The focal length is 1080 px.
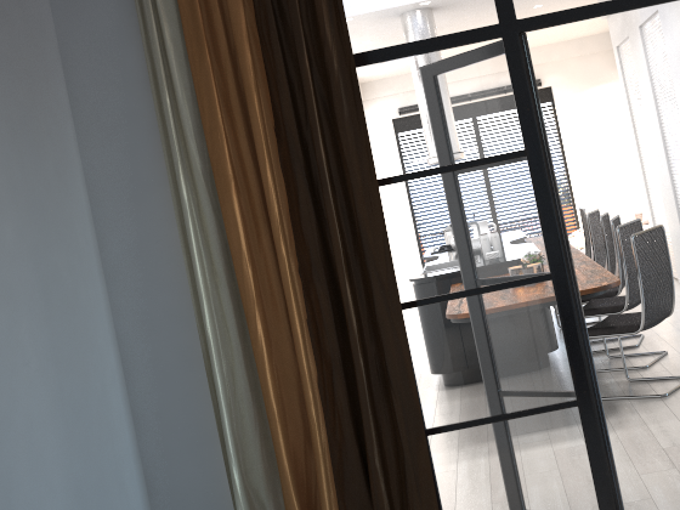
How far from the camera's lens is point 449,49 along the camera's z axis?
433 cm

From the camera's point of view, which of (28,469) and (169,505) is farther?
(169,505)

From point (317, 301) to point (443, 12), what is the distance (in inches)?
50.4

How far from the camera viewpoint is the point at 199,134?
4205 millimetres

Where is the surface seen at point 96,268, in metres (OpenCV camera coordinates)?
(-0.93, 0.05, 4.27)

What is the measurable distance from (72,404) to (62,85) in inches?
49.7

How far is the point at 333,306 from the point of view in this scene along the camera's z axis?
4132mm

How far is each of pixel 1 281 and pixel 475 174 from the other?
1.87 m

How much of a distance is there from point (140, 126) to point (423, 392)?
1.56 meters

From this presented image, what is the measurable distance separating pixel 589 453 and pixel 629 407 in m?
2.25

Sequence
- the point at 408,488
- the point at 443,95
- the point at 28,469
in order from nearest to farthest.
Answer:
the point at 28,469 → the point at 408,488 → the point at 443,95

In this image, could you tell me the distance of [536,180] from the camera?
4.31 m

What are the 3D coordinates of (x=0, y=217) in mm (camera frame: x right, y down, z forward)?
(-1072, -122, 3527)

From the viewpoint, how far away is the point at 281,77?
409 centimetres

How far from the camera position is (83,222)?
422cm

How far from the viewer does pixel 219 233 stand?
421 centimetres

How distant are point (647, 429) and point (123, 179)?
3266 millimetres

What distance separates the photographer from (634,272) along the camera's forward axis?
24.8 ft

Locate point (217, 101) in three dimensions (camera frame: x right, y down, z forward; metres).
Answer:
(-0.47, -0.59, 4.15)

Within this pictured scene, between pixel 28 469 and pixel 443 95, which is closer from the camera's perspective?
pixel 28 469

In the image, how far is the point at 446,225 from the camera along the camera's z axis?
4379 mm

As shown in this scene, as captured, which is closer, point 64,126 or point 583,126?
point 64,126

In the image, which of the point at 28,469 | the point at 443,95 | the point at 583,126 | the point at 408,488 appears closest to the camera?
the point at 28,469
